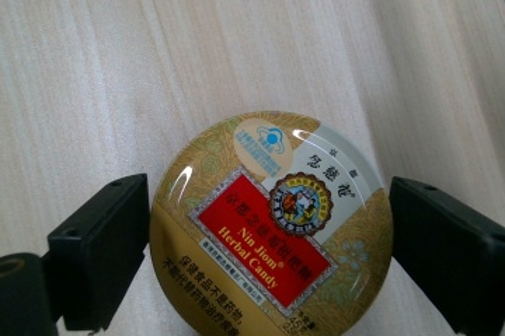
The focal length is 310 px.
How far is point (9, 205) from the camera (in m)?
0.109
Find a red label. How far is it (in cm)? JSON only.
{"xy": [281, 258], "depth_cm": 8.6}
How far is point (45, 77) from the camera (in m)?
0.111
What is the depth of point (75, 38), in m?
0.112
